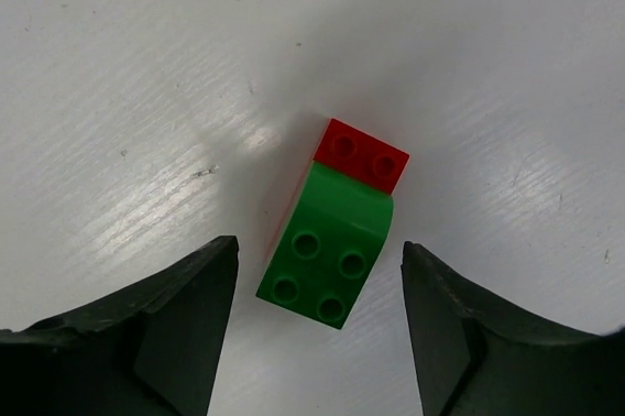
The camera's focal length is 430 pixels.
Input: In this image, should the gripper shift left or right to widen the gap between itself and the red brick seen at [362, 154]?
Output: Left
Input: To drag the red brick seen at [362, 154] across to the green brick seen at [326, 253], does it go up or down in the image?
Output: Down
